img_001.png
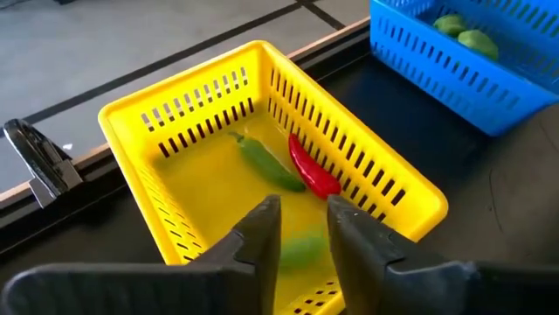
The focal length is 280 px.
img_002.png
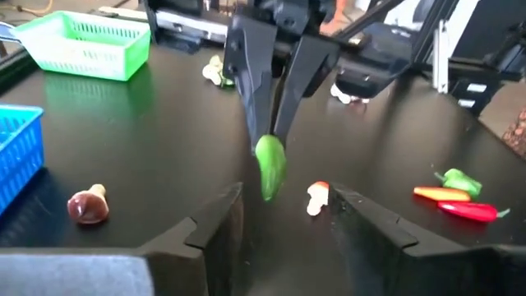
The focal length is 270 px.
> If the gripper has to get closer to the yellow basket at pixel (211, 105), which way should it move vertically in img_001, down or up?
up
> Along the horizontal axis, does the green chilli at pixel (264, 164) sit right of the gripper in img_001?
no
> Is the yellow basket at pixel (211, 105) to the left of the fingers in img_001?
yes
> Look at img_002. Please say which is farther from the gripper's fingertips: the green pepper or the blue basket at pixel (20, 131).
the blue basket
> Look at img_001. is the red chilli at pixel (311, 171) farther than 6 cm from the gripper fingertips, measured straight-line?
yes
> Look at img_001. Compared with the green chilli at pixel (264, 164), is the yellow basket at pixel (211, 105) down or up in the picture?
up
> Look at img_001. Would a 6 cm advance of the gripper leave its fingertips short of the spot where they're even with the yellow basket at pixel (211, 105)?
yes
